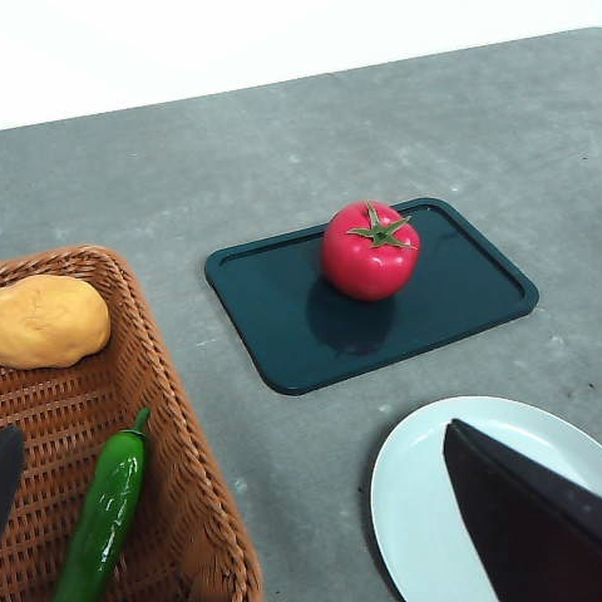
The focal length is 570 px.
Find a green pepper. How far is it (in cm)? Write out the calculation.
Position in the image: (109, 508)
Edges: (85, 499), (134, 516)
Span in pixels = sqrt((134 - 85)^2 + (516 - 499)^2) = 52 px
Physical span ≈ 3.0 cm
Depth = focal length * physical span / span in pixels = 570 * 3.0 / 52 = 32.9 cm
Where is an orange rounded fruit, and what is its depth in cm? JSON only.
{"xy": [38, 320], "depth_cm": 38.4}
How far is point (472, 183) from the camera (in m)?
0.65
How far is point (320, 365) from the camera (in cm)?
45.3
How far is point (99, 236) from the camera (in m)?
0.55
